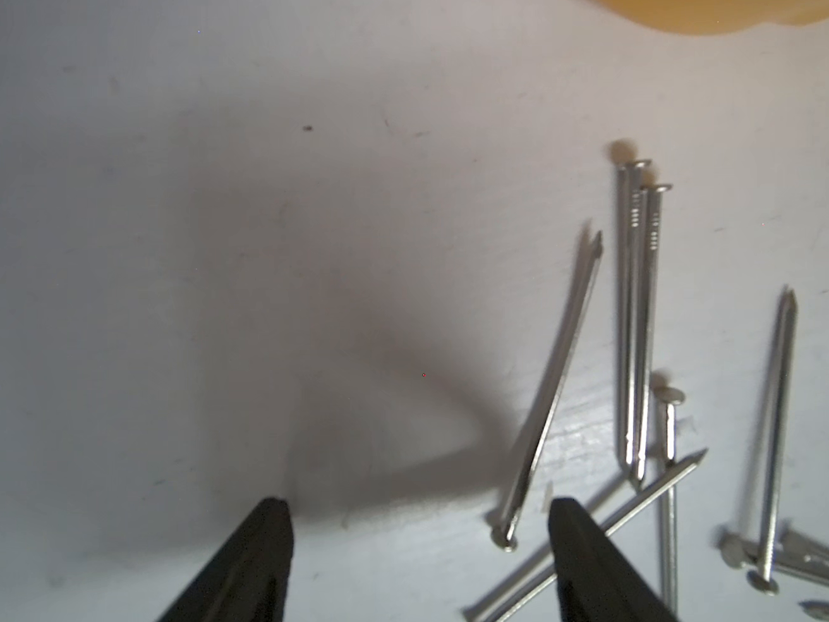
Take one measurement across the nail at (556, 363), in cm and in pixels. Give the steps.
True size ≈ 7.6 cm
Endpoints: (502, 547), (593, 238)
Apparent size = √((593 − 502)² + (547 − 238)²) = 322 px
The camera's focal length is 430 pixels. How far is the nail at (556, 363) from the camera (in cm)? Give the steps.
Distance = focal length × true size / apparent size = 430 × 7.6 / 322 = 10.1 cm
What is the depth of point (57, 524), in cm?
9.4
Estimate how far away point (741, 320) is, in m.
0.107
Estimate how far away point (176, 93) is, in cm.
8.4
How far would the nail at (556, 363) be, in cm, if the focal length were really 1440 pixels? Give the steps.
Distance = focal length × true size / apparent size = 1440 × 7.6 / 322 = 34.0 cm
